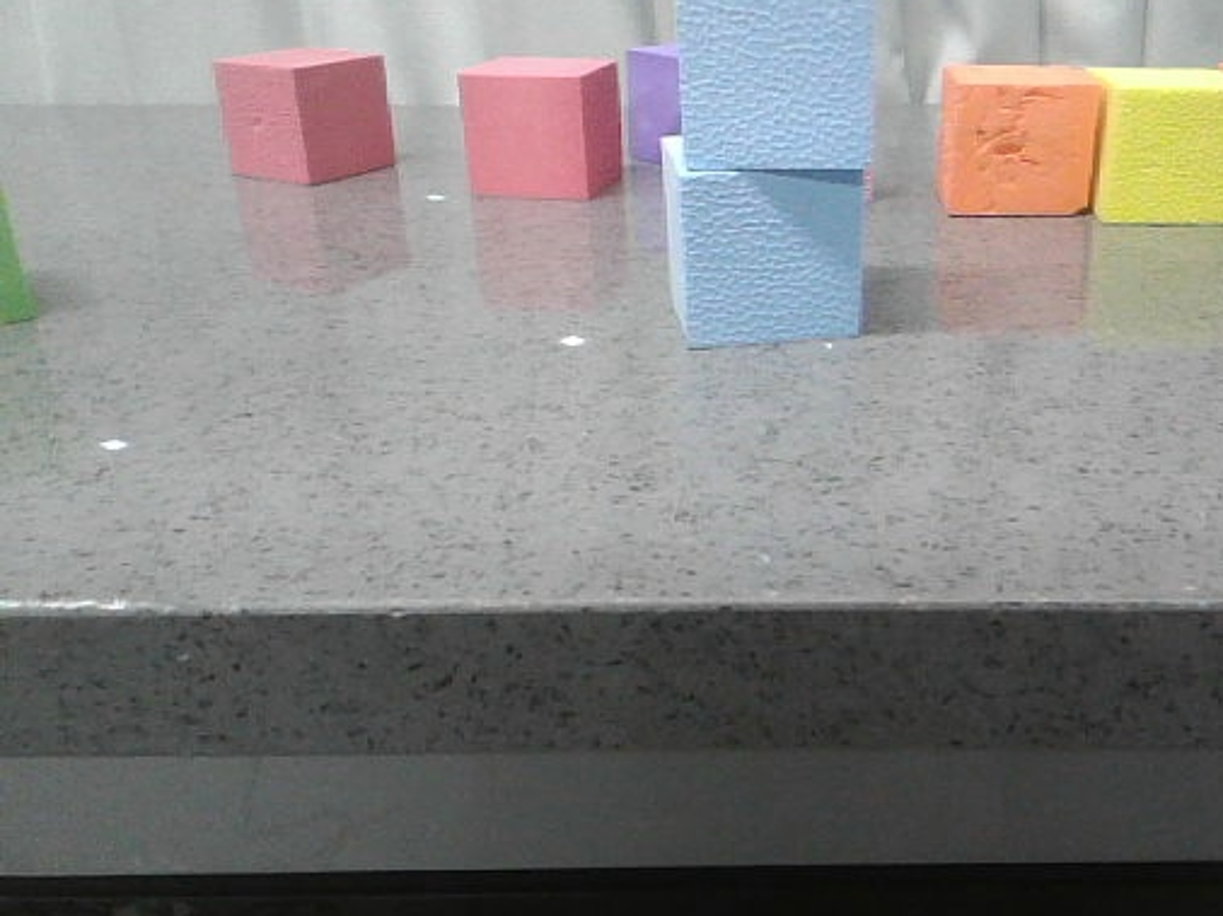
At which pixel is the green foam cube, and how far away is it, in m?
(18, 300), 0.417 m
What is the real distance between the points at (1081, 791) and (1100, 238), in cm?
30.1
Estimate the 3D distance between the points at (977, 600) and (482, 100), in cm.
41.4
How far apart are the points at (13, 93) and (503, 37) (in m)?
0.359
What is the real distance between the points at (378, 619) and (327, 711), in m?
0.028
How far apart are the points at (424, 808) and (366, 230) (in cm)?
42.3
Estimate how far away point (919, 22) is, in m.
0.854
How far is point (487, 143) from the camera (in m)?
0.576
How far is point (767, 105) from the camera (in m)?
0.363
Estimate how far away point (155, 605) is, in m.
0.257
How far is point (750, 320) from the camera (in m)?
0.393
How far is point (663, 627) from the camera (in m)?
0.257
